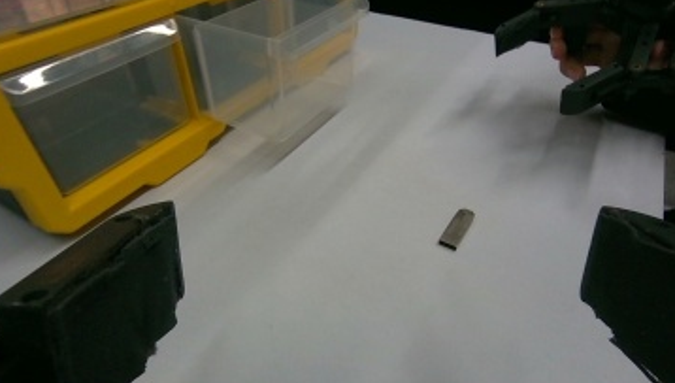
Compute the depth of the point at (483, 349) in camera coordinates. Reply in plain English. Maybe 8.2 inches.
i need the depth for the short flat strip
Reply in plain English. About 10.7 inches.
